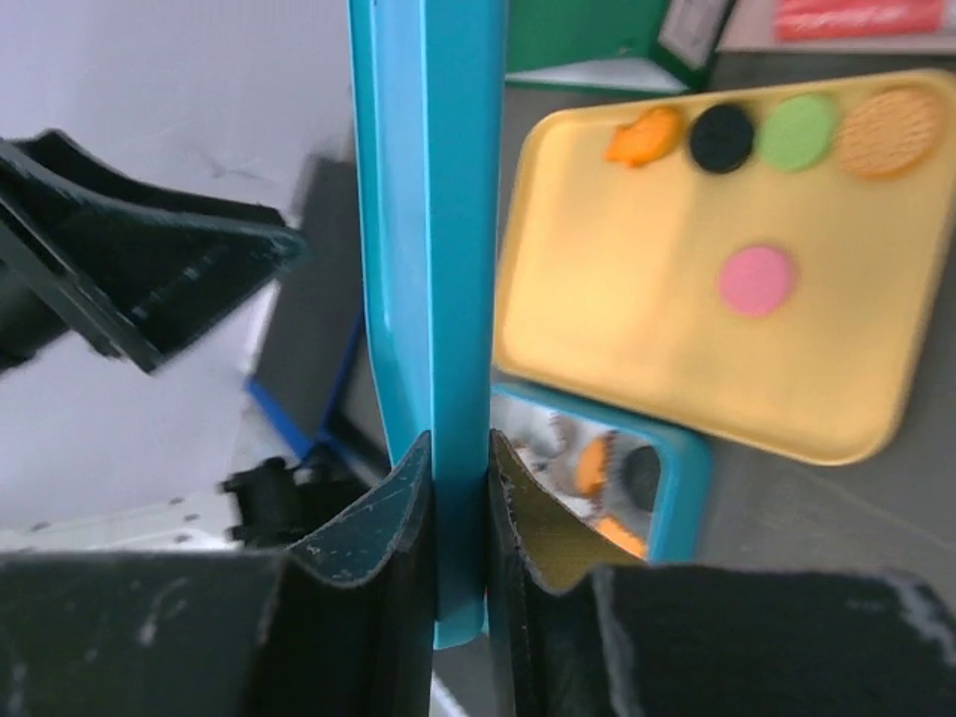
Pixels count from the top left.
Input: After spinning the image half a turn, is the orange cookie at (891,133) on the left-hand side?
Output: yes
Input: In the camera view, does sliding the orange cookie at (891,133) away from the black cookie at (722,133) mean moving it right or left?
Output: right
